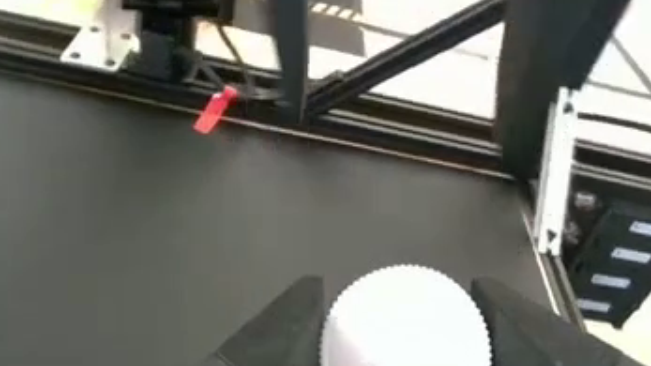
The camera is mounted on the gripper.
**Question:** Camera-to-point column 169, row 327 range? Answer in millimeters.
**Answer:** 384 mm.

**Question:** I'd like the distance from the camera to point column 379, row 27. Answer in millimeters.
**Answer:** 2739 mm.

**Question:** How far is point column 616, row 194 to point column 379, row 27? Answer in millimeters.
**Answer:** 2234 mm.

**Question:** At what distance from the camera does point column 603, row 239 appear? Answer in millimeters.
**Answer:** 645 mm.

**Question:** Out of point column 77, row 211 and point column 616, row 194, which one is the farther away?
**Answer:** Point column 616, row 194.

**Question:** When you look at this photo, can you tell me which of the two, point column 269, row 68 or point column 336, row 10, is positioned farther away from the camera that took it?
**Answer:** Point column 336, row 10.

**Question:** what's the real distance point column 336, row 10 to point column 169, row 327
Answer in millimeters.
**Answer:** 2551 mm.

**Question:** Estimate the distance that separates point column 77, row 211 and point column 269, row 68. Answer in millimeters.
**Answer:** 244 mm.

